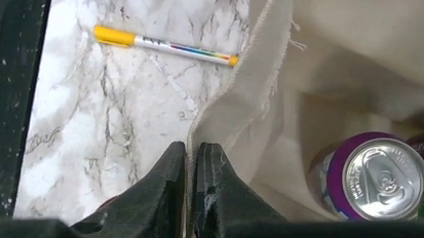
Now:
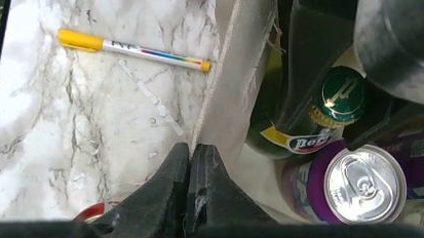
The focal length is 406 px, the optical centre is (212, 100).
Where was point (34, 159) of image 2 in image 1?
[71, 148]
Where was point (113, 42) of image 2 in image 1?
[144, 38]
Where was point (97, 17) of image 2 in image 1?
[130, 14]
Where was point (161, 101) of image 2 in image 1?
[190, 95]
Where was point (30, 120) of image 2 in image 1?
[68, 112]
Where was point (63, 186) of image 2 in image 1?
[97, 174]
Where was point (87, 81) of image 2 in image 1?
[120, 75]
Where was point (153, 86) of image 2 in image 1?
[182, 81]
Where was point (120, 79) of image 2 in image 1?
[151, 74]
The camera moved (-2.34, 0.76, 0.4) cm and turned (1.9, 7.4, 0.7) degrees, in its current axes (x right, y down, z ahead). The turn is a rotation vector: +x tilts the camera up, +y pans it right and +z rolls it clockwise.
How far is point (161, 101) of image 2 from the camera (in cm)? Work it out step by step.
In image 1: (190, 95)
Lens distortion: small
Without the rotation = (190, 95) rotated by (-1.9, -7.4, -0.7) degrees = (137, 109)
Disparity in x = 137 - 161 = -24 px
Pixels from centre = 137 - 212 = -75 px
Depth = (focal length * move right - pixels from centre * move ahead) / disparity = (406 * (-2.34) - (-75) * 0.4) / (-24) = (-950.04 - (-30)) / (-24) = -920.04 / (-24) = 38.3 cm
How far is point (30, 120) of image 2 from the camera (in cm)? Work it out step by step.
In image 1: (68, 112)
Lens distortion: small
Without the rotation = (68, 112) rotated by (-1.9, -7.4, -0.7) degrees = (6, 129)
Disparity in x = 6 - 30 = -24 px
Pixels from centre = 6 - 212 = -206 px
Depth = (focal length * move right - pixels from centre * move ahead) / disparity = (406 * (-2.34) - (-206) * 0.4) / (-24) = (-950.04 - (-82.4)) / (-24) = -867.64 / (-24) = 36.2 cm
